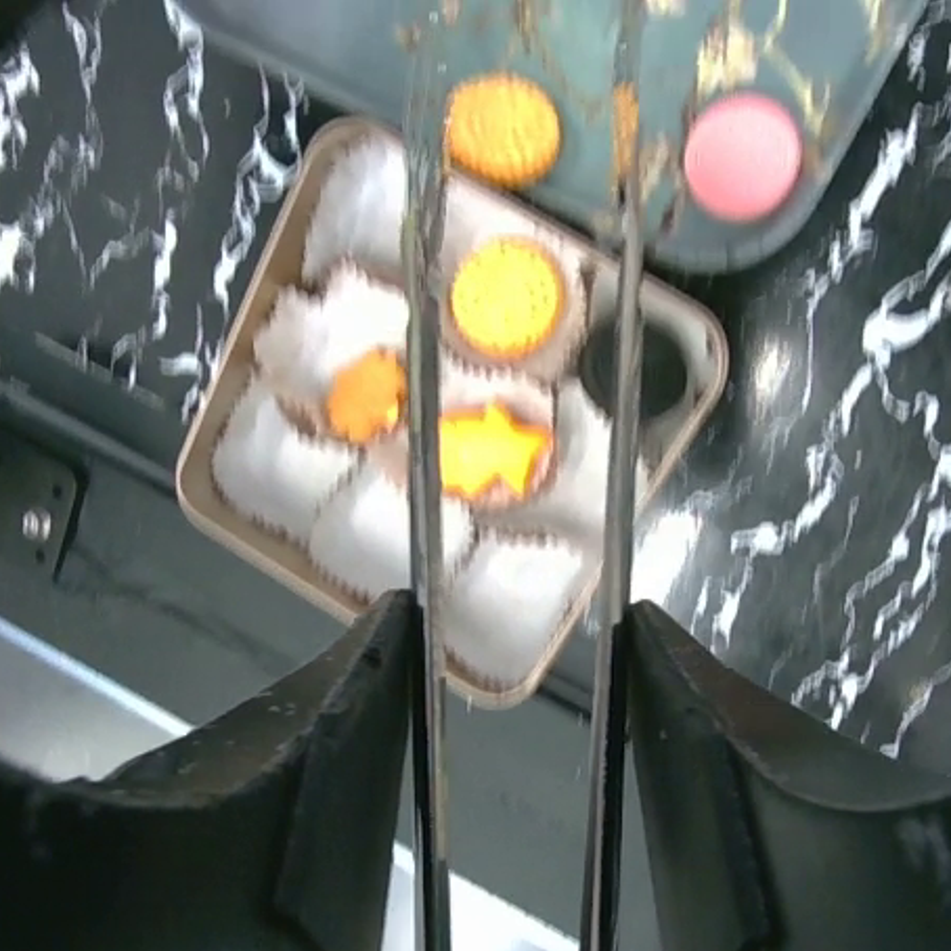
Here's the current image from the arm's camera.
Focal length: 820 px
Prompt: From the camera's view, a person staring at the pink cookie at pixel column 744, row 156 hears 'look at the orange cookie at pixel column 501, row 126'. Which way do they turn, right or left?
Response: Left

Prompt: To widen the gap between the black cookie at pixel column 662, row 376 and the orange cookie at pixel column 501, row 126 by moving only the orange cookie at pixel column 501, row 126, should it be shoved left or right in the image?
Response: Left

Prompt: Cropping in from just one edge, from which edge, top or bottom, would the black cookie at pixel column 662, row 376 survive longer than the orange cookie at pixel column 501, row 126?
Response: Top

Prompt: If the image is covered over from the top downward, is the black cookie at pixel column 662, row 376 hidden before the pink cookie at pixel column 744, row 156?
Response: No

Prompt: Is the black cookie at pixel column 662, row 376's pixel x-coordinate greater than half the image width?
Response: Yes

